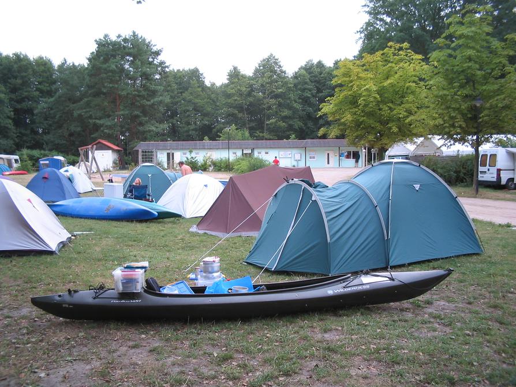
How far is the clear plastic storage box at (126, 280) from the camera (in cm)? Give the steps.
Endpoints: (113, 280), (144, 280)
Real size ≈ 33.1 cm
Apparent size = 144 - 113 = 31 px
Focal length ≈ 420 px
Depth = focal length · real size / apparent size = 420 · 33.1 / 31 = 448.5 cm
